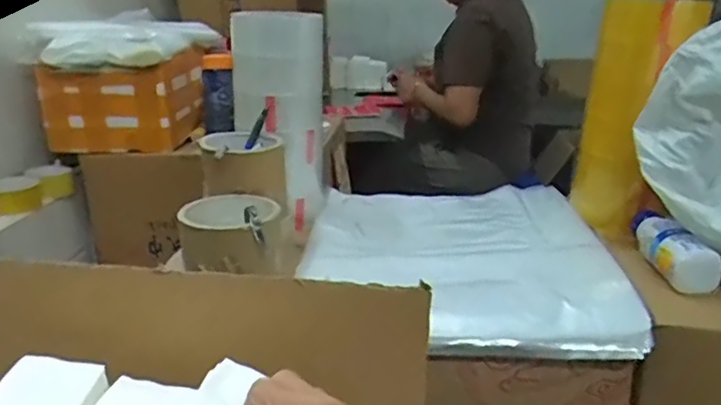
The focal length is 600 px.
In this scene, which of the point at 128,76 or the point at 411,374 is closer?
the point at 411,374

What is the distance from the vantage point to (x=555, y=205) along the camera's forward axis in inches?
30.49

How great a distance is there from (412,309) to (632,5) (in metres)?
0.422

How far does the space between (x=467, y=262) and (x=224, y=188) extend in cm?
28.1

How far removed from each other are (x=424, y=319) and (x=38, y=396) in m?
0.274

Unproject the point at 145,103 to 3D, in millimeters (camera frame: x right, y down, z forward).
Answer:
(-415, -191, 1169)

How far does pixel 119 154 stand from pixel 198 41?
0.344 metres

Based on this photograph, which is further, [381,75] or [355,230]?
[381,75]

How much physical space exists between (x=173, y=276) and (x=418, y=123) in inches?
56.10

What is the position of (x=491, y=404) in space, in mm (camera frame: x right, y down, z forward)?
(128, 197, 589)

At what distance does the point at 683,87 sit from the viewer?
571 millimetres

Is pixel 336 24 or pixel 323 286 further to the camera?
pixel 336 24

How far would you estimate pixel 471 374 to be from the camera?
1.893 feet

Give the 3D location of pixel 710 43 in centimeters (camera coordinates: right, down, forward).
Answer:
(31.6, -14.3, 54.5)

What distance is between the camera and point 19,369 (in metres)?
0.437

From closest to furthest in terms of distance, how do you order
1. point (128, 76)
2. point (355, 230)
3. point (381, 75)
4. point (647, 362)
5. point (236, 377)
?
point (236, 377) → point (647, 362) → point (355, 230) → point (128, 76) → point (381, 75)

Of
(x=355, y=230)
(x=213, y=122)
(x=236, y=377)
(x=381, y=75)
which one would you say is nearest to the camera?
(x=236, y=377)

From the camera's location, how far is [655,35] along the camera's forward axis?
0.611 metres

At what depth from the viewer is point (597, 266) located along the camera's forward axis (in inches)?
23.61

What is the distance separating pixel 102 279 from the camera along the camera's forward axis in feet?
1.514

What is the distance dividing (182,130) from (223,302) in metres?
0.892

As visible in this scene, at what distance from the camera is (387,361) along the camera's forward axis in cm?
46.6

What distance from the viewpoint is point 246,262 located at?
579 millimetres
